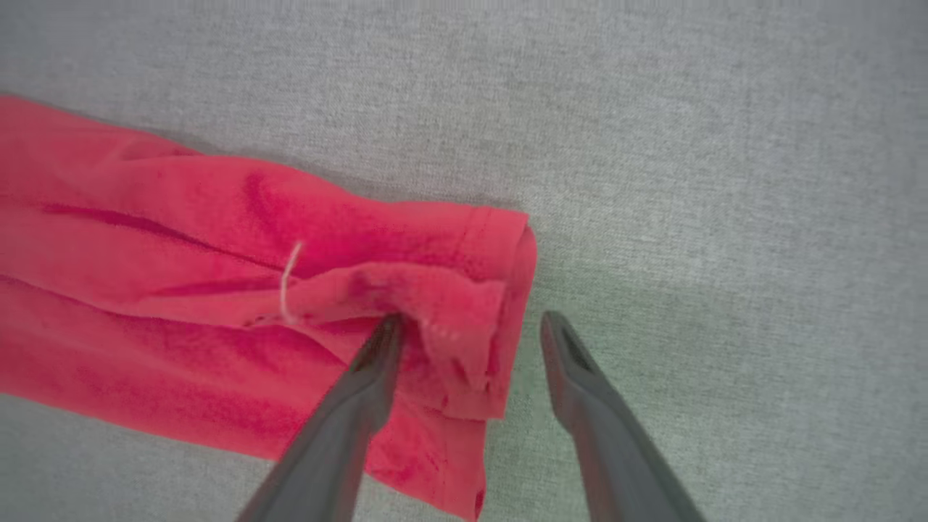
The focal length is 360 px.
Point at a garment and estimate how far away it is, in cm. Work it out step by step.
Pixel: (153, 229)
Endpoints: (208, 445), (273, 163)
Size in the image = √((273 - 208)² + (445 - 163)²) = 289 px
Actual size ≈ 11.2 cm
Distance = focal length × actual size / size in the image = 360 × 11.2 / 289 = 14.0 cm
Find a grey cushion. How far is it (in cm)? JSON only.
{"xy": [700, 135], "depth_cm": 13.2}
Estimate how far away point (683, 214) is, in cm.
13.1
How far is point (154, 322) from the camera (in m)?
0.135
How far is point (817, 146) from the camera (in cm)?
13.0
